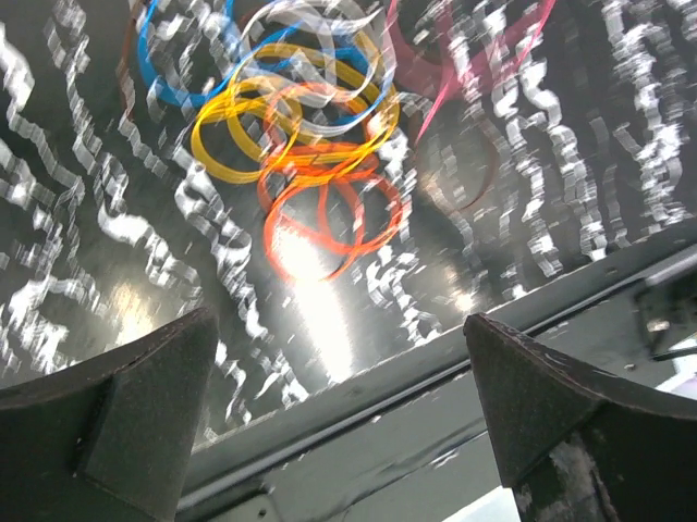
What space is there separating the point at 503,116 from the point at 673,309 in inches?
11.30

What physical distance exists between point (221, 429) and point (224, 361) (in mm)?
53

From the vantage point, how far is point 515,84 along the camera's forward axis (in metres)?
0.400

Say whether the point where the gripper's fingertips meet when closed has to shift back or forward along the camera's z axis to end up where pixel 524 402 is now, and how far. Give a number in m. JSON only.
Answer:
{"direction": "back", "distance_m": 0.045}

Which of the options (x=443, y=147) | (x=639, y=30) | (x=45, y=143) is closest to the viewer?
(x=45, y=143)

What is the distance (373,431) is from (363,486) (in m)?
0.048

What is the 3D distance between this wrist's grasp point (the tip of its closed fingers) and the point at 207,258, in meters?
0.205

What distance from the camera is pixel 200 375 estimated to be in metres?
0.129

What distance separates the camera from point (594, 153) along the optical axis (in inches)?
16.97

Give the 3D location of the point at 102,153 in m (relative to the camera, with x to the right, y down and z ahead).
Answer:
(-0.176, -0.079, 0.299)

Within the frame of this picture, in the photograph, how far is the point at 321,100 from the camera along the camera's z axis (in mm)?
344

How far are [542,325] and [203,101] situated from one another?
0.369 metres

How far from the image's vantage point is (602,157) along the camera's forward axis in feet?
1.425

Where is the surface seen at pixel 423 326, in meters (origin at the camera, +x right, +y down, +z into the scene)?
(0.065, 0.055, 0.379)

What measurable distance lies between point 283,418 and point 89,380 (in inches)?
11.25

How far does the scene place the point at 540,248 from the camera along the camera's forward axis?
0.415 m

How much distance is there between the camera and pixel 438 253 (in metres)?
0.381

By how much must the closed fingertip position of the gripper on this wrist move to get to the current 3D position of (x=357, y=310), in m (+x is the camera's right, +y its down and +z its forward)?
(0.008, 0.019, 0.211)

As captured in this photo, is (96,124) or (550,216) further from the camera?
(550,216)

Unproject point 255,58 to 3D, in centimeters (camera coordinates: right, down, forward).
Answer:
(-7.4, -16.1, 32.7)

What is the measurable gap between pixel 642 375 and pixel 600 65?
1.083 ft

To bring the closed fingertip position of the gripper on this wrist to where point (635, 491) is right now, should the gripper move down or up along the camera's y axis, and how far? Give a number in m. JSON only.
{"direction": "down", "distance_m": 0.017}

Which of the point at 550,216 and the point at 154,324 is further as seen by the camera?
the point at 550,216

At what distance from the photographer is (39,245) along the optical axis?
289 mm

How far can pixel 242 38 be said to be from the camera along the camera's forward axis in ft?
1.064

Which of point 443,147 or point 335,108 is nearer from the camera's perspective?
point 335,108

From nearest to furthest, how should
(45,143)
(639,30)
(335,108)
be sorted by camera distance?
(45,143)
(335,108)
(639,30)
